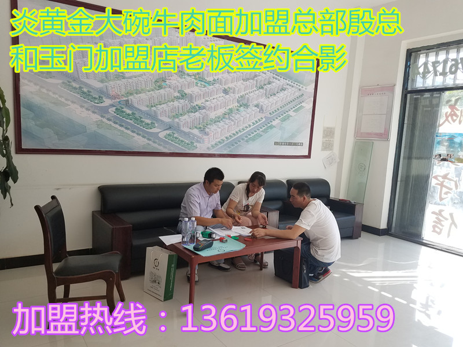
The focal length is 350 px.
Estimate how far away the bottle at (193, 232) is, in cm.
302.7
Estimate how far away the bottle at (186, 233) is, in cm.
297.2
